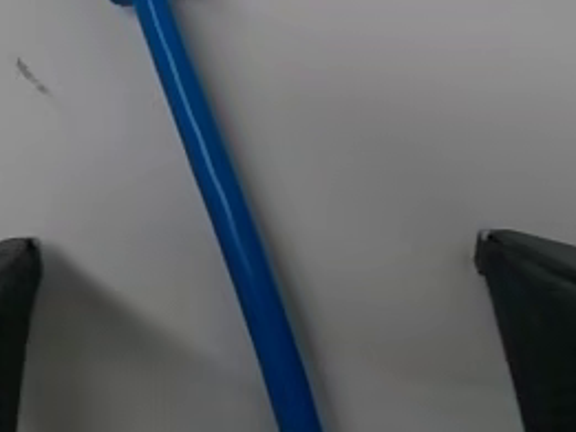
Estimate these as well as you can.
how far away is the spot at (519, 208) from the camera in this shot
Give it in millimeters.
107 mm.

how far away is the spot at (62, 252) from the camera in this shot
Give it in millimeters.
105 mm.

how far away is the spot at (537, 265) from the camera in this shot
Give it in millimeters.
89 mm.

how far away is the spot at (457, 270) from the camera in this shot
Give it in millimeters.
106 mm.

how far away is the spot at (299, 36) from the camera in this shot
Give it in millimeters.
111 mm.

how far away is the spot at (146, 179) from the camera in this shot
Give it in millimeters.
107 mm.

So how far is the spot at (519, 208) from the spot at (146, 179) (millimeters)?
45 mm.

